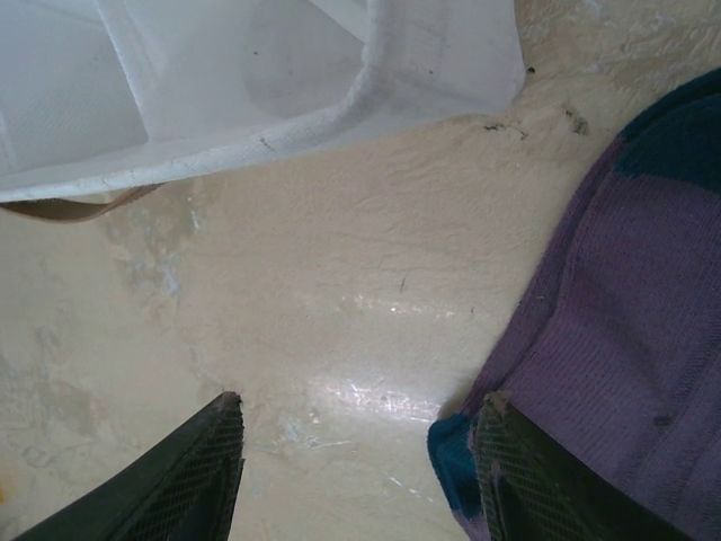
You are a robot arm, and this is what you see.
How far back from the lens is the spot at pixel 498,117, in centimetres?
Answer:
15.8 cm.
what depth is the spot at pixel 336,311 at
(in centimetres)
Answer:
20.7 cm.
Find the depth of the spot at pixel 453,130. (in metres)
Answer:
0.166 m.
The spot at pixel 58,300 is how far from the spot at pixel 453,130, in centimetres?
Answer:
29.4 cm.
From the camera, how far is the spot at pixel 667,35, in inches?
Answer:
5.2 in.
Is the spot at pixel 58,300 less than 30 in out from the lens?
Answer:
Yes.
